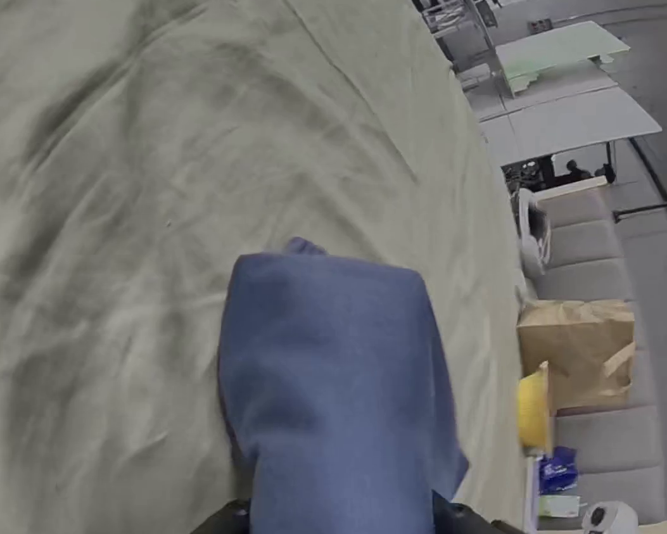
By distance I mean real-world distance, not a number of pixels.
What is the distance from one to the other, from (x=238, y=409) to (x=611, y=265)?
3.935 ft

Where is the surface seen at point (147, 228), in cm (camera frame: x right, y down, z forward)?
(-5.3, -1.3, 9.5)

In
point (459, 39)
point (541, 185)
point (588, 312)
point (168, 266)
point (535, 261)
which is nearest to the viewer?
point (168, 266)

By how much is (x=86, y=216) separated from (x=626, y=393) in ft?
2.714

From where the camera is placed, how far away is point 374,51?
1.046ft

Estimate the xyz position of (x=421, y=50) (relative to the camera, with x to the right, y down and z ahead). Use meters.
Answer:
(0.143, -0.382, 0.552)

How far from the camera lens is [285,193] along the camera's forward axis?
0.502 feet

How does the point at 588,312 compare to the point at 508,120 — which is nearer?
the point at 588,312

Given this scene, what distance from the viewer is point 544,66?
9.837 feet

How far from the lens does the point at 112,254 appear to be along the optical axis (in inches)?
3.32

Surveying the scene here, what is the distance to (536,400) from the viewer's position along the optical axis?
52.1cm

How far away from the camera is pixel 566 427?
751mm

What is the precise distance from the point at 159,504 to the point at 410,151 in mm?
317

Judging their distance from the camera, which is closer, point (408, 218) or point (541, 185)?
point (408, 218)

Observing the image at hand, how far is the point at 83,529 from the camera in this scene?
0.054 meters

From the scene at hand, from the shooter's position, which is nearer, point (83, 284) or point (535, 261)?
point (83, 284)

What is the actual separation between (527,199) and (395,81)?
862mm

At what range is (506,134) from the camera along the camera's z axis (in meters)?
2.943

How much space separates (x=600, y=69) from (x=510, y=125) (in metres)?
1.464

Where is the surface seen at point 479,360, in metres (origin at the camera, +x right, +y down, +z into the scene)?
(0.159, 0.098, 0.360)

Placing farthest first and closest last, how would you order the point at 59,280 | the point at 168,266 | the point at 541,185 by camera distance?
1. the point at 541,185
2. the point at 168,266
3. the point at 59,280

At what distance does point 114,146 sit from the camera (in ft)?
0.297
